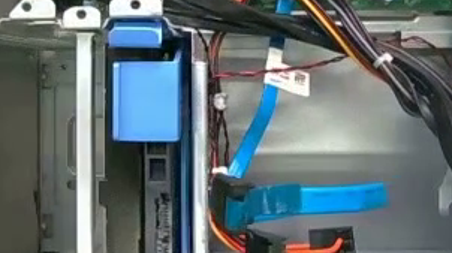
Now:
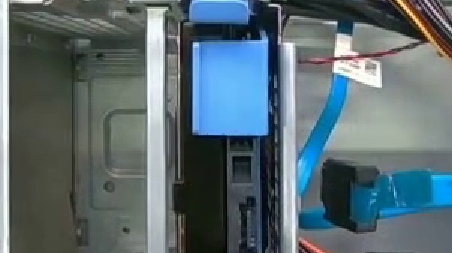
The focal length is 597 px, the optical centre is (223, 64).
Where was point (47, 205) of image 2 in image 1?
[9, 201]
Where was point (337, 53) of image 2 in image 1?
[268, 65]
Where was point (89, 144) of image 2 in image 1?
[53, 146]
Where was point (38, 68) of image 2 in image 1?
[1, 78]
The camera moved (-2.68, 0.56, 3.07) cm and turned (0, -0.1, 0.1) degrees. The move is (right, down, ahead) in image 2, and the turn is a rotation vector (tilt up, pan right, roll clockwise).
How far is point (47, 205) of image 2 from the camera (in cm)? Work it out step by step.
Match in image 1: (9, 201)
Lens distortion: small
Corrected for the turn = (9, 201) rotated by (0, 0.1, -0.1) degrees = (10, 201)
Parallax in x = 10 - 47 = -37 px
Pixels from centre = 10 - 223 = -213 px
Depth = (focal length * move right - pixels from centre * move ahead) / parallax = (597 * (-2.68) - (-213) * 3.07) / (-37) = (-1599.96 - (-653.91)) / (-37) = -946.05 / (-37) = 25.6 cm
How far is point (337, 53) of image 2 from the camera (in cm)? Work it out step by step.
Match in image 1: (268, 65)
Lens distortion: small
Corrected for the turn = (268, 65) rotated by (0, 0.1, -0.1) degrees = (269, 65)
Parallax in x = 269 - 337 = -68 px
Pixels from centre = 269 - 223 = 46 px
Depth = (focal length * move right - pixels from centre * move ahead) / parallax = (597 * (-2.68) - 46 * 3.07) / (-68) = (-1599.96 - 141.22) / (-68) = -1741.18 / (-68) = 25.6 cm
